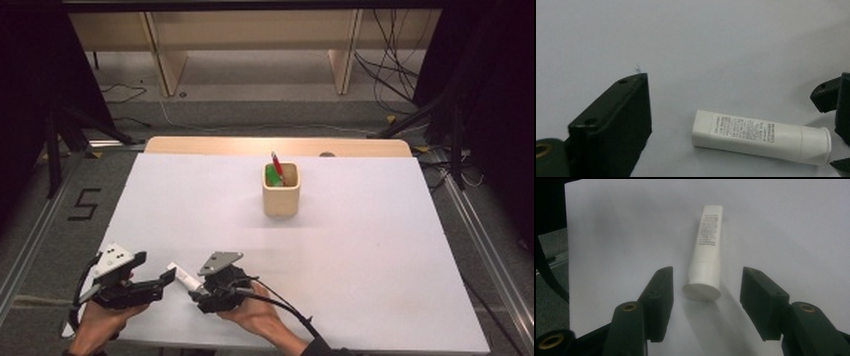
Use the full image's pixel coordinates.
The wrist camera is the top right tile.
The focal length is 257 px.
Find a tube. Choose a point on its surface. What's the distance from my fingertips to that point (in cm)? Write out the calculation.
Where the fingertips would meet: pixel (745, 86), depth ≈ 11.4 cm
Tube: pixel (759, 136), depth ≈ 16.4 cm
Ahead = object depth - fingertip depth = 16.4 - 11.4 = 5.0 cm
Right of the fingertips ≈ 1.3 cm
Down from the fingertips ≈ 3.5 cm
Total distance = √(ahead² + right² + down²) = √(5.0² + 1.3² + 3.5²) = 6.2 cm
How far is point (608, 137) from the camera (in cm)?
6.7
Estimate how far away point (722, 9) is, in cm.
27.1
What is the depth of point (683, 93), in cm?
20.3
